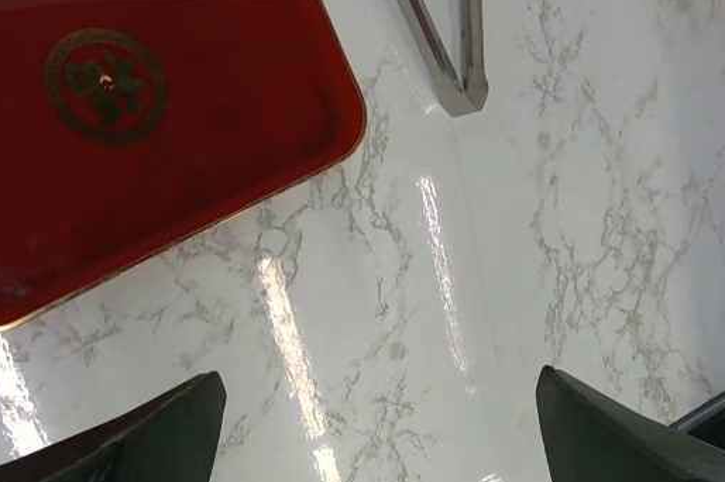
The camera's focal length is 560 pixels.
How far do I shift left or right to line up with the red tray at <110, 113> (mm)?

left by 134

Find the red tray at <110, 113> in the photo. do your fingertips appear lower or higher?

lower

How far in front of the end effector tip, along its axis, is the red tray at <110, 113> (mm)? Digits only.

171

